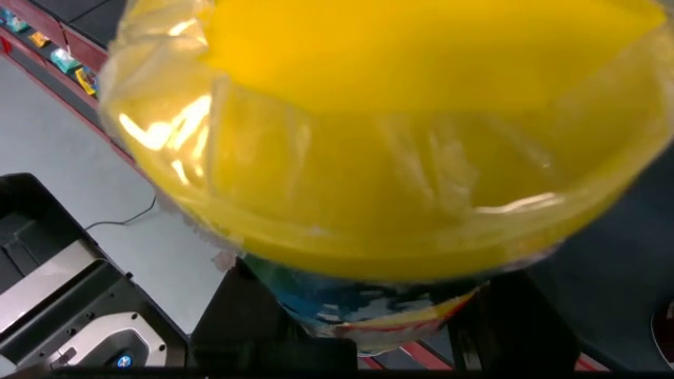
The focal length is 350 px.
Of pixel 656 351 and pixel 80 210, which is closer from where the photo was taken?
pixel 656 351

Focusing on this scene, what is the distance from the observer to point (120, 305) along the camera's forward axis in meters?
0.43

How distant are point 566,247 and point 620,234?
0.04 meters

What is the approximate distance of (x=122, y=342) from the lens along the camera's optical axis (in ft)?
1.37

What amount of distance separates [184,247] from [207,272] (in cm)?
15.1

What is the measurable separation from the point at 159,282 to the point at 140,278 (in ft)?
0.28

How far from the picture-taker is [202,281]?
4.217 ft

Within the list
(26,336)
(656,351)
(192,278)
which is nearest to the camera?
(656,351)

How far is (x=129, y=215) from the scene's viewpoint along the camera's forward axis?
4.781 feet

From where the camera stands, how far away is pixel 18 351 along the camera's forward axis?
40.9cm

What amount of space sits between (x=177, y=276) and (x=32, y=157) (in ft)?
3.40

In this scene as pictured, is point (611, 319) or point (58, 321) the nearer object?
point (611, 319)

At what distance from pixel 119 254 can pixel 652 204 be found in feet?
5.29

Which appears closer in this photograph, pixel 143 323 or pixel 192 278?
pixel 143 323

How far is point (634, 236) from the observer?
0.27 meters

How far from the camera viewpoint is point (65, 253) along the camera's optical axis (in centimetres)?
46.8

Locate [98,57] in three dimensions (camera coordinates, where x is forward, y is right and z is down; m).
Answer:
(0.480, -0.334, -0.188)

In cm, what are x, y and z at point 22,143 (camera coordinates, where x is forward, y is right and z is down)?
(168.2, -154.0, -23.5)

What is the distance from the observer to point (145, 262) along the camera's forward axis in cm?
135.9

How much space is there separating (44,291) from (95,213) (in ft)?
4.07

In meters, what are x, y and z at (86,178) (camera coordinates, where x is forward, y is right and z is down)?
(1.563, -1.138, -0.059)

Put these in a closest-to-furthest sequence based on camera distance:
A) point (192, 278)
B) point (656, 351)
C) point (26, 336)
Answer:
point (656, 351) < point (26, 336) < point (192, 278)

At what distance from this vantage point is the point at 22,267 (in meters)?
0.45
